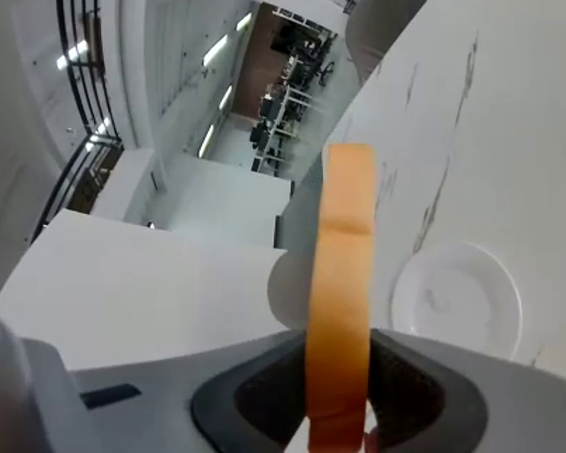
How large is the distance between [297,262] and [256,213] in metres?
3.424

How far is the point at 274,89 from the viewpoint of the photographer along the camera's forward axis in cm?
504.8

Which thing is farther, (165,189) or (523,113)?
(165,189)

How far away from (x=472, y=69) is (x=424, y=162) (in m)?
0.139

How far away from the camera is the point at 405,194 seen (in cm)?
25.1

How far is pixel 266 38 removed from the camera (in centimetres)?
430.5

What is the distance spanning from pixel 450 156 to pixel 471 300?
16.1 centimetres

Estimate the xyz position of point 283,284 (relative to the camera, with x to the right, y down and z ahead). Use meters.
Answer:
(-0.004, 0.194, 0.699)

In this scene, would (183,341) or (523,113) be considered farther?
(183,341)

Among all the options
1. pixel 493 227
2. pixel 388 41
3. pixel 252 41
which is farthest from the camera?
pixel 252 41

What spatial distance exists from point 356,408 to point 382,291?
0.697 feet

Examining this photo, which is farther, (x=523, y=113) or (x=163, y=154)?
(x=163, y=154)

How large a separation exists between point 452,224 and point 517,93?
156 mm

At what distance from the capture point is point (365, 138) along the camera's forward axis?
38.2 centimetres

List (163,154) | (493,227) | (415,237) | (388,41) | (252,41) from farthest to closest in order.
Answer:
(252,41) > (163,154) > (388,41) > (415,237) > (493,227)

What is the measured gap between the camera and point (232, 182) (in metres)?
4.239

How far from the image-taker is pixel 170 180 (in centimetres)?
393.3

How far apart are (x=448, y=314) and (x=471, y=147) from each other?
0.180 meters

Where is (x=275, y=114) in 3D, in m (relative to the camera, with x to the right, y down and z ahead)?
(-0.254, -2.649, 4.788)

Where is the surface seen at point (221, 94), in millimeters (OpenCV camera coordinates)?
(-1678, -3244, 4926)

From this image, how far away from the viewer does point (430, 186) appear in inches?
8.26

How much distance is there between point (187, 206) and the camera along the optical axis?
386.8 centimetres

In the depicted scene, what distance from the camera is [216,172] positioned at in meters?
4.260
